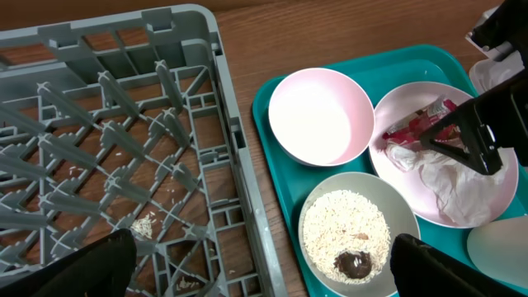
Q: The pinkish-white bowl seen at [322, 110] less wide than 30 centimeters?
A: Yes
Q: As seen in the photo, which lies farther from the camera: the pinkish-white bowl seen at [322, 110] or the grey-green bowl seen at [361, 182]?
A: pinkish-white bowl
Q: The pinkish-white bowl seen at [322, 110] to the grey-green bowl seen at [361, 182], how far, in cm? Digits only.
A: 10.5
